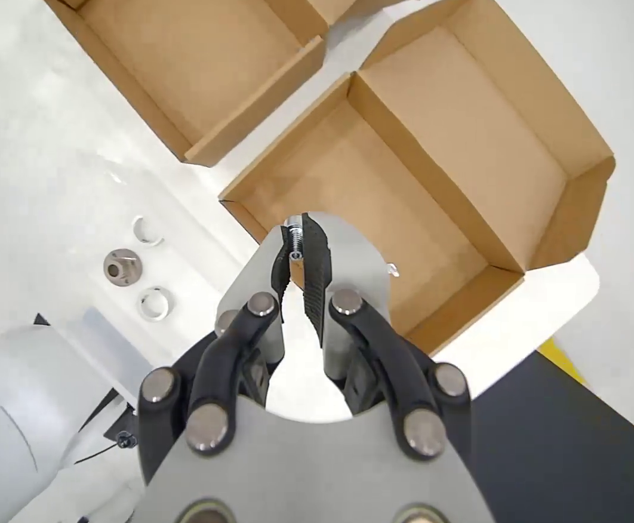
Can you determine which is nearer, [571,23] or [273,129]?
[273,129]

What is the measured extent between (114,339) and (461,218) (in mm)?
535

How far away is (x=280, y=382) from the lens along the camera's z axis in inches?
18.00

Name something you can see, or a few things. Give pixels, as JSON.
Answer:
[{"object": "small threaded metal screw", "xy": [293, 240]}]

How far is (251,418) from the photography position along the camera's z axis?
0.063m

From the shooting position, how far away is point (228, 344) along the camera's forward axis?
7.7cm

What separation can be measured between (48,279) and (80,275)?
0.055 m

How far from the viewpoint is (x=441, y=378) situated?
0.239ft

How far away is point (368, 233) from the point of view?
399 mm

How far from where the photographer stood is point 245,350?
7.8 cm

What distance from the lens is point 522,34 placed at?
0.343m

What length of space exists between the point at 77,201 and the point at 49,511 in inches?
78.50

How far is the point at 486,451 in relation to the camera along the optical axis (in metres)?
0.925

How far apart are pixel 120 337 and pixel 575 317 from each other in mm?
1589

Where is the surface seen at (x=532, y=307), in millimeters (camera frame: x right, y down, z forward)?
(312, 70, 416)

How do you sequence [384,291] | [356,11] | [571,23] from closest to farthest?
[384,291] < [356,11] < [571,23]

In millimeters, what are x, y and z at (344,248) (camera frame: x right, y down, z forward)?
(8, -4, 103)

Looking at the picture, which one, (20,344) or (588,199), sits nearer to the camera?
(588,199)
